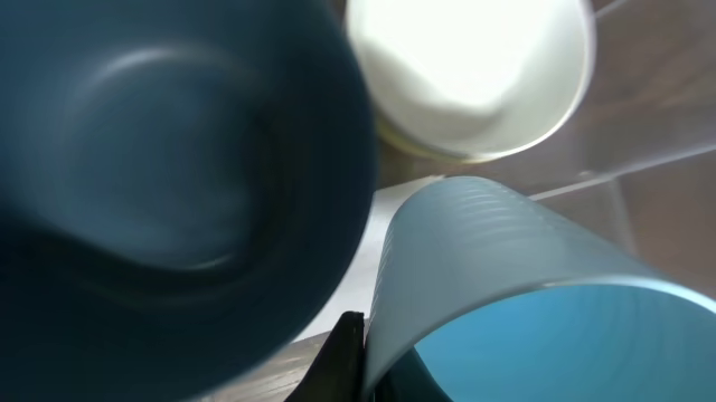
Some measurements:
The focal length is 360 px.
Q: Compare the depth of pixel (517, 286) and pixel (597, 354). Which is farther?
A: Pixel (597, 354)
Q: Report the depth value at pixel (550, 150).
A: Approx. 9.6 inches
Q: Which one is more distant from the lens: pixel (552, 384) or pixel (171, 172)?
A: Pixel (171, 172)
Q: Looking at this photo, what's the depth of pixel (586, 352)?
A: Approx. 4.3 inches
Q: If I'm looking through this camera, how far away is pixel (312, 298)?
A: Approx. 5.0 inches
Q: what's the real distance pixel (552, 384) to pixel (597, 354)
A: Approx. 0.6 inches
